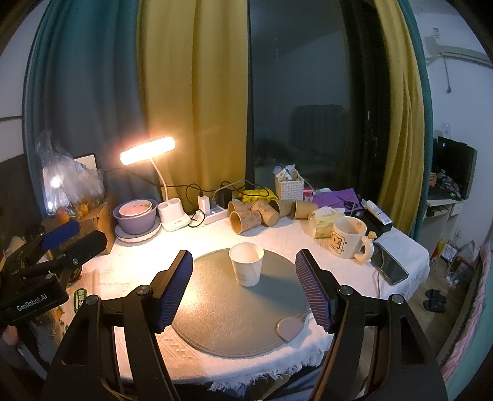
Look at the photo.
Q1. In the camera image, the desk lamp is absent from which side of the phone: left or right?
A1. right

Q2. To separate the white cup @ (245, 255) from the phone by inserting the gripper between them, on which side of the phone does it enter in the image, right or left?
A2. left

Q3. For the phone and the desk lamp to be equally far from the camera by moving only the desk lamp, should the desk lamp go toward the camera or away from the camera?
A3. toward the camera

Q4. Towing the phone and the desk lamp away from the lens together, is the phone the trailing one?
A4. yes

